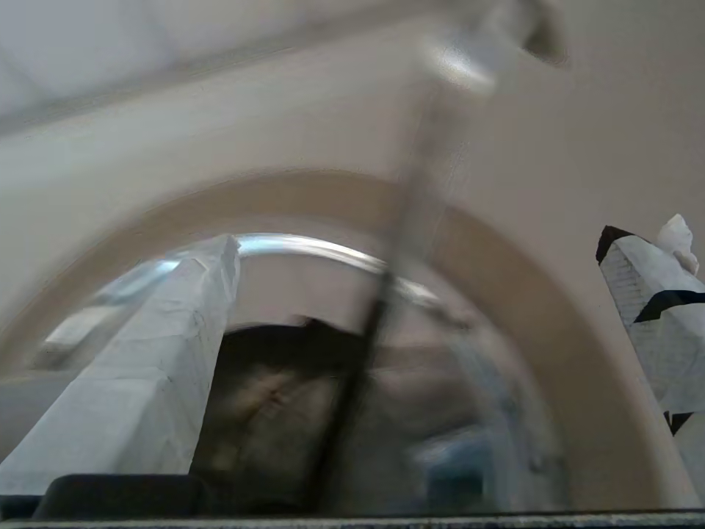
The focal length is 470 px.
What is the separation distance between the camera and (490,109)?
237mm

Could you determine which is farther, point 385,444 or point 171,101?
point 171,101

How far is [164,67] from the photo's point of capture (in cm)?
25.5

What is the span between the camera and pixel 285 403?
201 millimetres

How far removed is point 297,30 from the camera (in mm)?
248

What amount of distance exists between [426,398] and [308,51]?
0.18 meters

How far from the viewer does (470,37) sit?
0.832 feet

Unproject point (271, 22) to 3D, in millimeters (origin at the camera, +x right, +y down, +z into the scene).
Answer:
(-41, -123, 242)

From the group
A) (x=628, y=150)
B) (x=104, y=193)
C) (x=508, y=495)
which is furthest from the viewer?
(x=104, y=193)

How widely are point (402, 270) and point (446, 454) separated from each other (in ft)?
0.25

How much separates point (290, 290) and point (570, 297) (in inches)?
4.85

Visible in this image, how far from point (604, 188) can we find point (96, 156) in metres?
0.26

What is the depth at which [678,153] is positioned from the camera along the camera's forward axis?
206 millimetres

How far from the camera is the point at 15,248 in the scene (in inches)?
10.46

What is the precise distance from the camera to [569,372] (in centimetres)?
18.0

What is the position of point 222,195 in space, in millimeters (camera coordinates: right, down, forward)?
(-66, -35, 246)

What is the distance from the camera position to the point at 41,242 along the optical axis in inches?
10.37

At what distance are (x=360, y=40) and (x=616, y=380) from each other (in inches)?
7.90

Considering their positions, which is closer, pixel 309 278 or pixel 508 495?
pixel 508 495

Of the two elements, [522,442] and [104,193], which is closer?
[522,442]

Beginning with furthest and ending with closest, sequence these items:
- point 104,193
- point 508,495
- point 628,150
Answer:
1. point 104,193
2. point 628,150
3. point 508,495

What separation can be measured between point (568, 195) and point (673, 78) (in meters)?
0.08

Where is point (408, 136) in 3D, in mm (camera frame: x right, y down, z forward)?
(29, -66, 242)
